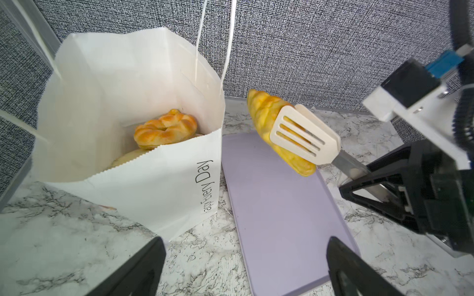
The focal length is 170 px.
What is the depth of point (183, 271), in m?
0.32
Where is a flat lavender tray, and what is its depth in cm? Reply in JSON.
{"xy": [282, 204], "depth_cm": 41.7}
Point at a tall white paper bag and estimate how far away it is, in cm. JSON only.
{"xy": [154, 179], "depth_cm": 16.2}
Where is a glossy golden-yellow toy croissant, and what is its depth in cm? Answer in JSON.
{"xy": [264, 112], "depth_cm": 23.6}
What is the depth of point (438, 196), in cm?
13.2
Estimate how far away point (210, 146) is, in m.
0.17
